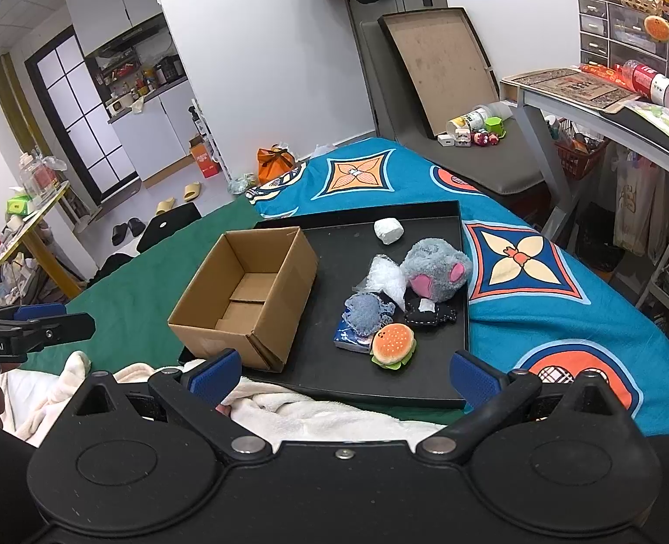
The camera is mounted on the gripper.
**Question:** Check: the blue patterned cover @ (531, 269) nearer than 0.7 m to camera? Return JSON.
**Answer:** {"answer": true}

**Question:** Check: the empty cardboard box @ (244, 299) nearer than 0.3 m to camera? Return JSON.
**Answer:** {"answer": false}

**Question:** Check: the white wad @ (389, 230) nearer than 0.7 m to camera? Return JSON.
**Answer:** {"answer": true}

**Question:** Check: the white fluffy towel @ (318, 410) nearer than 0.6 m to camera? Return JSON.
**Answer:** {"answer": true}

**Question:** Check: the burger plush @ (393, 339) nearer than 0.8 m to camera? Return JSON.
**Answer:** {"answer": true}

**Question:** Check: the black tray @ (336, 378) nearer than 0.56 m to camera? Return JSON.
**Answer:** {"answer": true}

